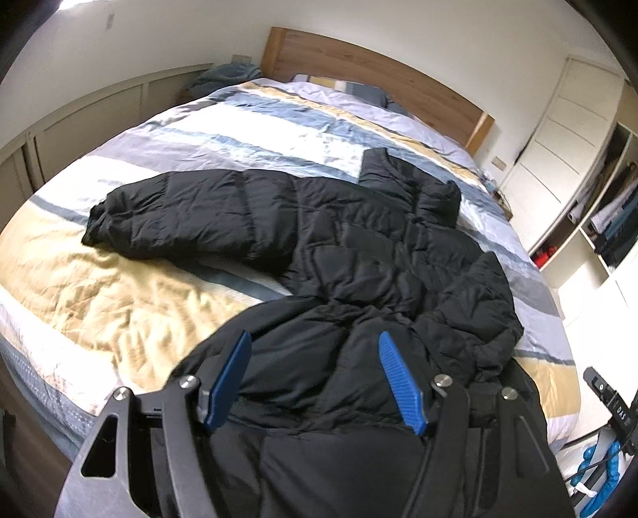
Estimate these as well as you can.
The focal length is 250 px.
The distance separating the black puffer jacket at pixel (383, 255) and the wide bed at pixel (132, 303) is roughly 0.39 metres.
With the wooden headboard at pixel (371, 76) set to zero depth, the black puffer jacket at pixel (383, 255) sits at -0.94 metres.
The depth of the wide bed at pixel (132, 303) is 0.25 metres.
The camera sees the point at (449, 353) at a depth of 0.26 metres.
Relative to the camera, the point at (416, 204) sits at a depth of 0.55 metres.
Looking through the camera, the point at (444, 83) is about 1.26 metres away.
